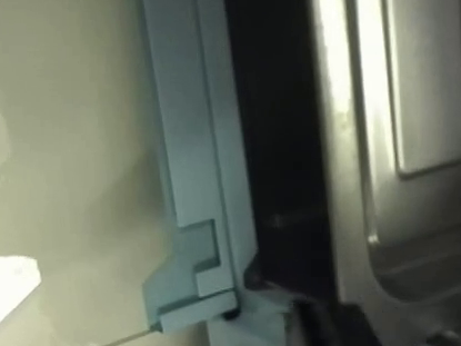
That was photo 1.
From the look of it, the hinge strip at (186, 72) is 0.24 m from the camera.
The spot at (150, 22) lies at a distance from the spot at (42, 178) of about 0.07 m.
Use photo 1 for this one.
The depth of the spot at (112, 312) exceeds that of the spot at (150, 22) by 0.05 m.
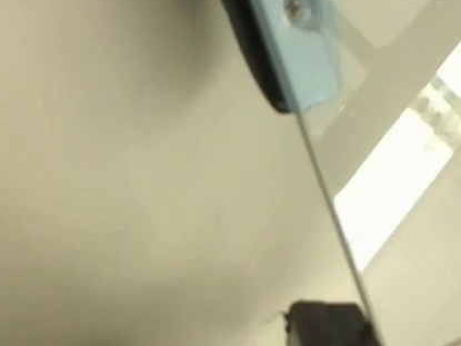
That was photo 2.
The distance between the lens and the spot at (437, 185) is 0.21 m.
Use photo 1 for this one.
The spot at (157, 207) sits 0.29 m from the camera.
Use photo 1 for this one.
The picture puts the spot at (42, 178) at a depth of 0.26 m.
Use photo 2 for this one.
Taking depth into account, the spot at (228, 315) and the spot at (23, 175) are 0.06 m apart.
